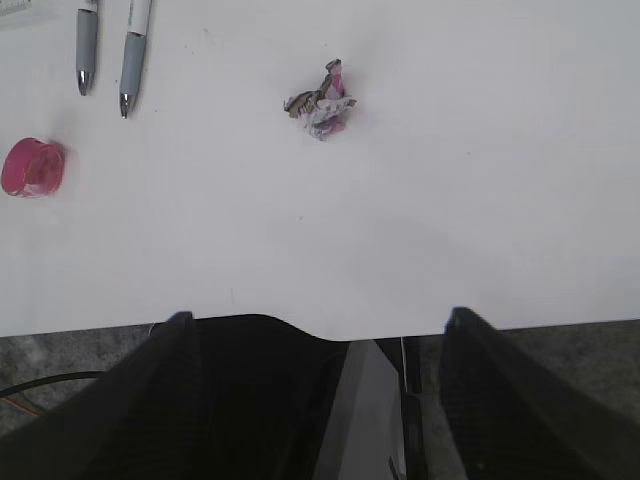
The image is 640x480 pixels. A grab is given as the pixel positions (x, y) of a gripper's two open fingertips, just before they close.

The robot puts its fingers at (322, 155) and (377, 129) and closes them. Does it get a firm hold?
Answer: No

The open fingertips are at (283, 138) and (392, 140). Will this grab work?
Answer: No

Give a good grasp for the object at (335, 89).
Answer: [[300, 132], [359, 53]]

